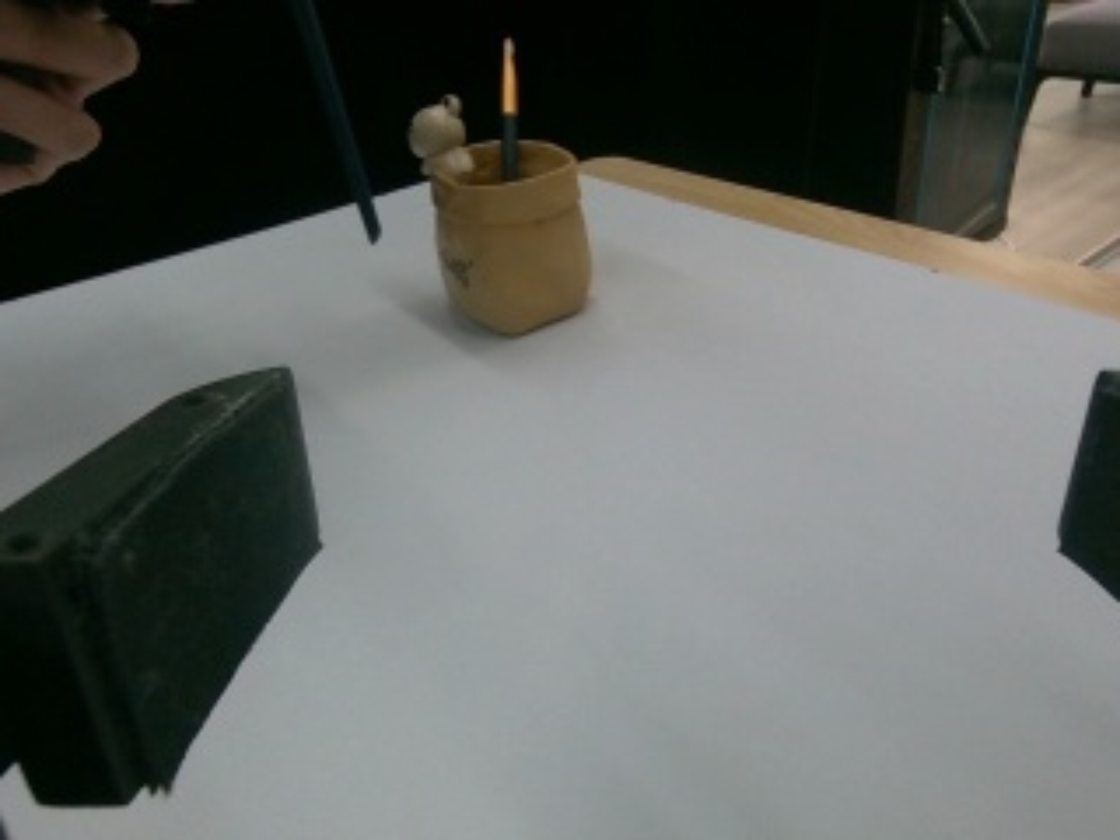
Measured across, the tan sack-shaped pot comes to 7 cm.
